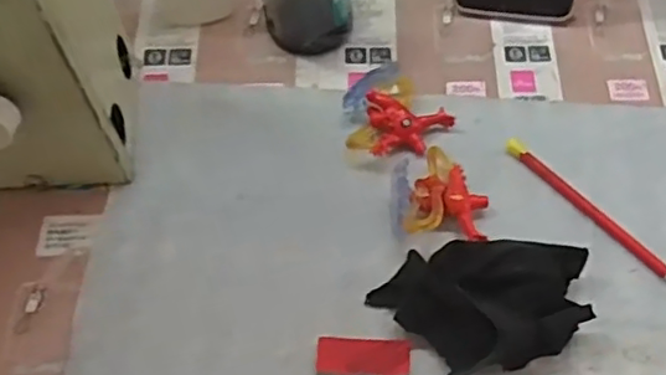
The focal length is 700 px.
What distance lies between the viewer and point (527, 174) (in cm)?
38.0

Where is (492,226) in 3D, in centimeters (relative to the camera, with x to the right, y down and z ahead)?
(8.5, 2.1, 36.4)

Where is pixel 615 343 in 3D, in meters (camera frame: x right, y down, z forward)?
(0.137, 0.075, 0.320)

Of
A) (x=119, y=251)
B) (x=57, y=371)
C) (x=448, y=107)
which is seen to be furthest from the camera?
(x=448, y=107)

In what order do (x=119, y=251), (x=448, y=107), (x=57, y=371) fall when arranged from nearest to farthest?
(x=57, y=371) → (x=119, y=251) → (x=448, y=107)

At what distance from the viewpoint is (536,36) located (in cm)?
43.8

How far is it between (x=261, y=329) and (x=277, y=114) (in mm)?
132

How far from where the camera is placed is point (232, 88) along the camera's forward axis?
16.93 inches

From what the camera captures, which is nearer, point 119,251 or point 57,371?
point 57,371

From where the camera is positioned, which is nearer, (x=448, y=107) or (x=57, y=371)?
(x=57, y=371)

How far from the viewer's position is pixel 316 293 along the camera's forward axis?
0.350 metres

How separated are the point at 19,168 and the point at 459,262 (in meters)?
0.229

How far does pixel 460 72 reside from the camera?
1.399 feet

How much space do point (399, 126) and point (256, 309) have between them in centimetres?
12.6

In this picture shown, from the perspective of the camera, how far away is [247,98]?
42.4 cm

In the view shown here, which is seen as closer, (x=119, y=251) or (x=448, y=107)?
(x=119, y=251)

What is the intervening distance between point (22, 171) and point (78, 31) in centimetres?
7.7

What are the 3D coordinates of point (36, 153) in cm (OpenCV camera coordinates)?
(-14.3, -1.4, 37.4)

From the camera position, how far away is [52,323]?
1.155 feet

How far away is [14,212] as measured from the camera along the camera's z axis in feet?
1.276

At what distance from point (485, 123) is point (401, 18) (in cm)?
9.7

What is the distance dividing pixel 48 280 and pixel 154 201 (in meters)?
0.064

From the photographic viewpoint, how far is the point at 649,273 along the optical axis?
13.30 inches
